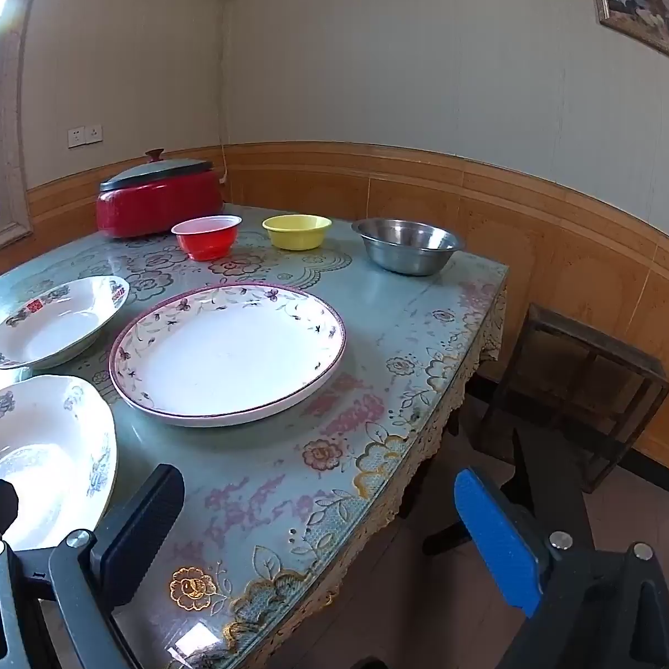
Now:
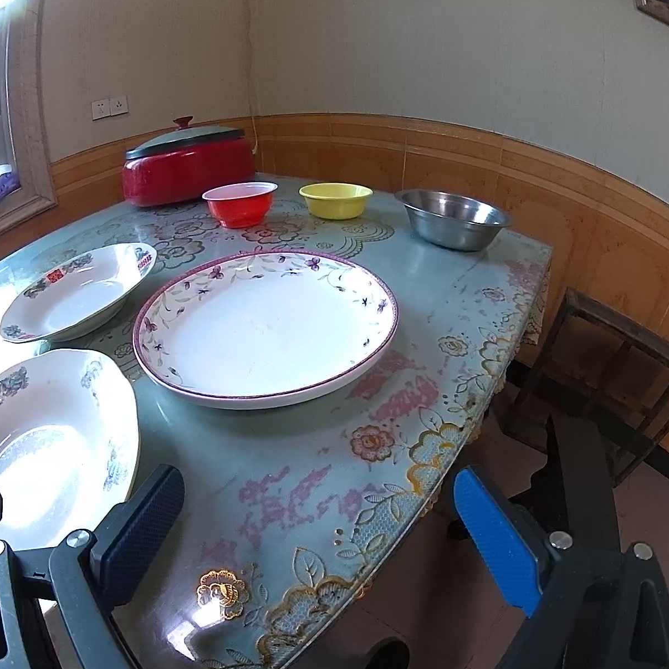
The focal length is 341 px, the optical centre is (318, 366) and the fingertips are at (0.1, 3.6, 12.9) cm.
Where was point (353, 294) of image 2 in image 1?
[308, 322]
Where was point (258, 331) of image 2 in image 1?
[220, 358]
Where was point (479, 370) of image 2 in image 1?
[424, 387]
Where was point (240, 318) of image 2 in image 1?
[205, 347]
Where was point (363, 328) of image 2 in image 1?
[315, 353]
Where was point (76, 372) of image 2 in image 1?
[59, 396]
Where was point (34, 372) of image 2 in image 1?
[20, 396]
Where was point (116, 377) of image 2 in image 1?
[96, 401]
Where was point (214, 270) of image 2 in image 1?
[182, 302]
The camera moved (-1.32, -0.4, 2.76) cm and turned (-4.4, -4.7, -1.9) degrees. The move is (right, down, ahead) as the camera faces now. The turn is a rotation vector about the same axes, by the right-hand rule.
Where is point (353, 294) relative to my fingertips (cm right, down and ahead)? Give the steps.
In image 1: (308, 322)
Lens distortion: too large to triangulate
Depth by eye ≈ 30.3 cm
Right of the camera ≈ 3.1 cm
Down from the camera ≈ -6.6 cm
From the fingertips = (right, down, depth) − fingertips = (3.1, -6.6, 30.3) − (0.1, 3.6, 12.9) = (3.0, -10.2, 17.4) cm
Between the fingers? no
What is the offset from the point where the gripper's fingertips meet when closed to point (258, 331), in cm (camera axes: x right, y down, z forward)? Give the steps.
In image 1: (220, 358)
Lens distortion: small
Corrected for the turn = (220, 358) rotated by (4.4, 4.7, 1.9) degrees = (250, 329)
Disparity in x = 250 − 258 = -8 px, too small to triangulate
Depth by eye ≈ 27.1 cm
Right of the camera ≈ -4.9 cm
Down from the camera ≈ -2.9 cm
From the fingertips = (right, down, depth) − fingertips = (-4.9, -2.9, 27.1) − (0.1, 3.6, 12.9) = (-5.0, -6.5, 14.2) cm
Between the fingers? no
